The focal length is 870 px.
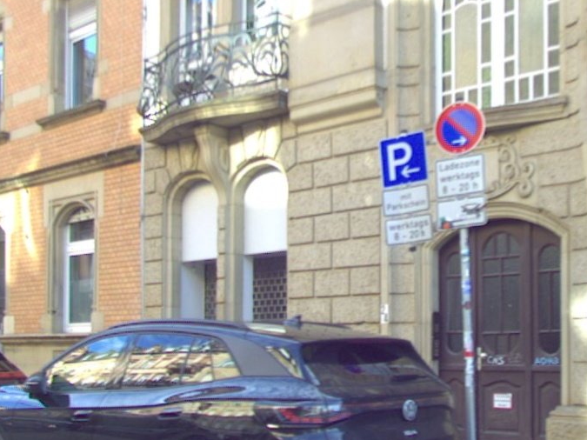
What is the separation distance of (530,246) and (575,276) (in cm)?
69

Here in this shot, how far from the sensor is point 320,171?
33.3ft

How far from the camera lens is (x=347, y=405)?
482cm

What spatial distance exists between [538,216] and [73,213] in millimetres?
8252

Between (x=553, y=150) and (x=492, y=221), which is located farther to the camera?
(x=553, y=150)

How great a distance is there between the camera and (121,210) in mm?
12861

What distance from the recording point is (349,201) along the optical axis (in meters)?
9.78

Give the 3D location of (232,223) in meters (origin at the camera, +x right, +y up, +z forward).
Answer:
(-0.77, -0.05, 11.27)

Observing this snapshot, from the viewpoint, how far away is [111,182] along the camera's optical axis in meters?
13.1

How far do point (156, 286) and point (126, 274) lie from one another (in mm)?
762

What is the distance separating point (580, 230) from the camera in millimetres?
8019

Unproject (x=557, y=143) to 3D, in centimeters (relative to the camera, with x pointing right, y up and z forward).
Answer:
(251, 70, 826)

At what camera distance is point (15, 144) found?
1519 centimetres

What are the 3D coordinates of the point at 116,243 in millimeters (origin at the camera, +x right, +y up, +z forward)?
(-2575, -345, 12870)

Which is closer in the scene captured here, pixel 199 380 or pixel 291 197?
pixel 199 380

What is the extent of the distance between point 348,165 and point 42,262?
6.49m

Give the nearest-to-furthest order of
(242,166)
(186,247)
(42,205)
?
(242,166) → (186,247) → (42,205)

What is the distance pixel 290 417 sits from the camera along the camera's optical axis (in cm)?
472

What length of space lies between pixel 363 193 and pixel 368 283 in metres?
0.98

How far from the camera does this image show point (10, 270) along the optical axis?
587 inches

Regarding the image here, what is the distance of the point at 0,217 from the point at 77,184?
2.39 meters

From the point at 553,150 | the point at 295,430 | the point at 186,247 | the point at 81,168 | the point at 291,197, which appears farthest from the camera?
the point at 81,168

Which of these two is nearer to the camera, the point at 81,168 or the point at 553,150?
the point at 553,150
